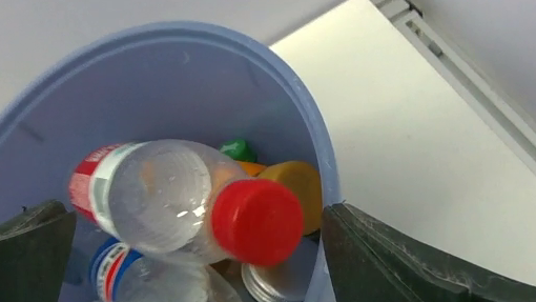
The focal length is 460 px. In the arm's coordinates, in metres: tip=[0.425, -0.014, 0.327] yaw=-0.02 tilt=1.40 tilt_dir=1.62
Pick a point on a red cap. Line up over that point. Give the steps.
Red cap: at (255, 210)
Where the gripper would land: (223, 232)
Error right in the picture ≈ 0.014 m
Error up in the picture ≈ 0.005 m
Picture right, in the arm's axes = (cos(yaw), sin(yaw)) = (cos(-0.02), sin(-0.02)) = (1.000, -0.020)
Picture up, in the arm's axes = (-sin(yaw), cos(yaw)) = (0.020, 1.000)
Move = error right × picture right + error up × picture up = 0.014 × (1.000, -0.020) + 0.005 × (0.020, 1.000) = (0.014, 0.005) m
Target = tip + move = (0.425, -0.014) + (0.014, 0.005) = (0.439, -0.009) m
Length of the move = √(0.014² + 0.005²) = 0.015 m
Lined up already (within 0.02 m)? 0.015 < 0.02, so yes
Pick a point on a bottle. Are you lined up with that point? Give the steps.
Bottle: at (163, 190)
Where the gripper would land: (223, 232)
Error right in the picture ≈ -0.053 m
Error up in the picture ≈ 0.047 m
Picture right, in the arm's axes = (cos(yaw), sin(yaw)) = (cos(-0.02), sin(-0.02)) = (1.000, -0.020)
Picture up, in the arm's axes = (-sin(yaw), cos(yaw)) = (0.020, 1.000)
Move = error right × picture right + error up × picture up = -0.053 × (1.000, -0.020) + 0.047 × (0.020, 1.000) = (-0.052, 0.048) m
Target = tip + move = (0.425, -0.014) + (-0.052, 0.048) = (0.373, 0.034) m
Length of the move = √((-0.052)² + 0.048²) = 0.071 m
Lined up (within 0.02 m)? 0.071 ≥ 0.02, so no
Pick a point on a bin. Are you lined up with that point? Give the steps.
Bin: at (179, 79)
Where the gripper would land: (223, 232)
Error right in the picture ≈ -0.052 m
Error up in the picture ≈ 0.133 m
Picture right, in the arm's axes = (cos(yaw), sin(yaw)) = (cos(-0.02), sin(-0.02)) = (1.000, -0.020)
Picture up, in the arm's axes = (-sin(yaw), cos(yaw)) = (0.020, 1.000)
Move = error right × picture right + error up × picture up = -0.052 × (1.000, -0.020) + 0.133 × (0.020, 1.000) = (-0.049, 0.134) m
Target = tip + move = (0.425, -0.014) + (-0.049, 0.134) = (0.376, 0.120) m
Length of the move = √((-0.049)² + 0.134²) = 0.143 m
Lined up (within 0.02 m)? 0.143 ≥ 0.02, so no
